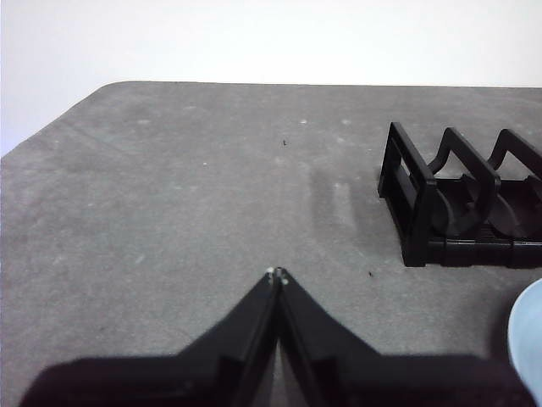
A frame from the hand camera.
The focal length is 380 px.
(1) farther from camera: the point at (88, 91) or the point at (266, 119)? Use a full sentence.
Solution: Of the point at (88, 91) and the point at (266, 119), the one with the larger depth is the point at (88, 91).
(2) Is it the case that the point at (71, 66) lies farther from the camera than the point at (41, 361)? Write 1 for yes and 0 for no.
Solution: 1
(3) Say the depth of the point at (399, 28). Round it. Use a full sentence.
Solution: From the viewpoint of this photo, the point at (399, 28) is 28 inches away.
(4) Tell me which of the point at (416, 16) and the point at (140, 321) is more distant from the lens. Use a full sentence.
Solution: Comparing the point at (140, 321) and the point at (416, 16), the more distant object is the point at (416, 16).
(5) Checking: how far is the point at (399, 28) from the point at (71, 66)? Round it. Use a full sentence.
Solution: The point at (399, 28) and the point at (71, 66) are 24 inches apart.
